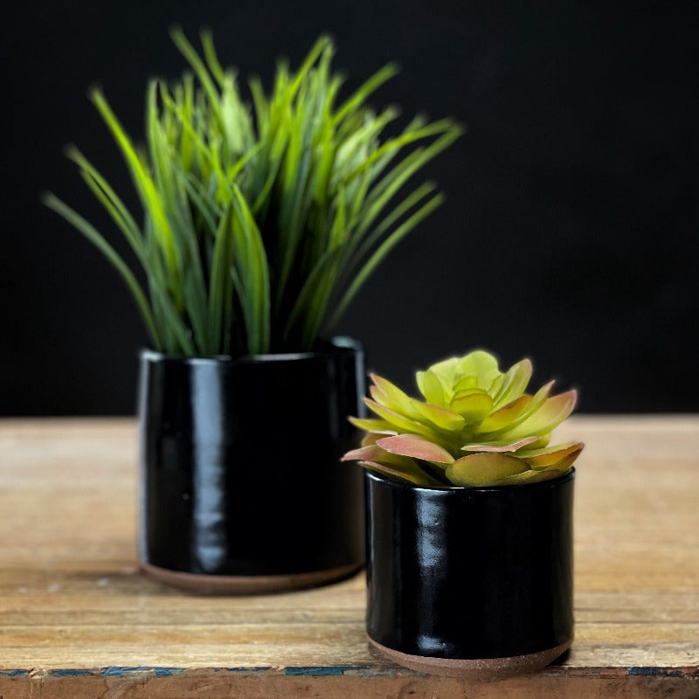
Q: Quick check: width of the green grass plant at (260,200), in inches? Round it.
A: 7 inches
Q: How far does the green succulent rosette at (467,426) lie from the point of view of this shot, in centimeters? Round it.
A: 66 centimeters
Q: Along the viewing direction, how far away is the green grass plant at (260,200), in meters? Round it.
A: 0.74 meters
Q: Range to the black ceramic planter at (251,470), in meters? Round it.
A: 0.74 meters
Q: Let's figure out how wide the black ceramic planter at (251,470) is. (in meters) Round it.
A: 0.11 meters
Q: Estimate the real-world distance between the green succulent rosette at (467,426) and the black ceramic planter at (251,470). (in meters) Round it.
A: 0.13 meters
